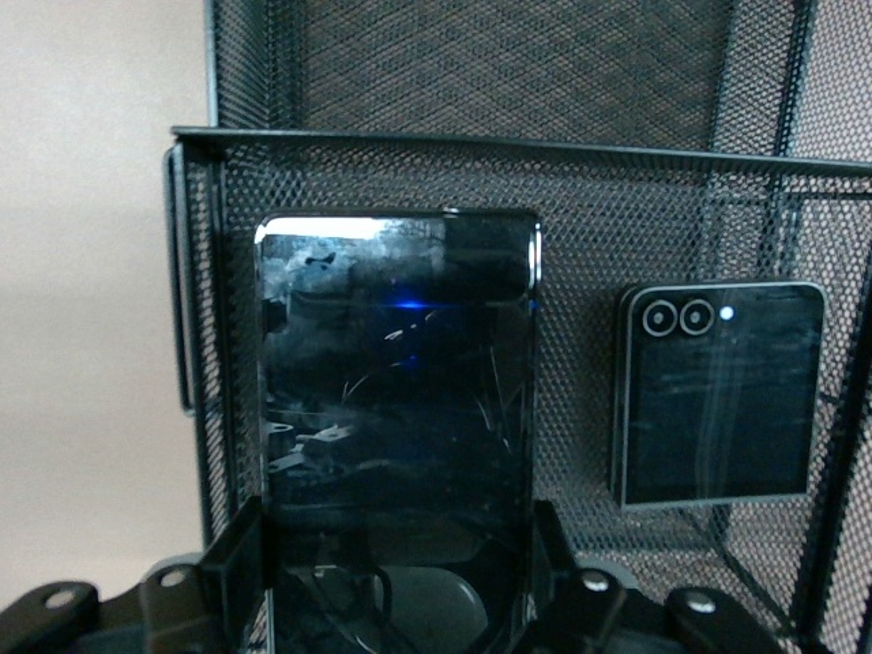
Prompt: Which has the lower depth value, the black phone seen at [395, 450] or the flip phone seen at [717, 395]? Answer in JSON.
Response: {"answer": "black phone"}

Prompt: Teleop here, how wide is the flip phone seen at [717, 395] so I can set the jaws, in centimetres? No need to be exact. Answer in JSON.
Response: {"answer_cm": 7}

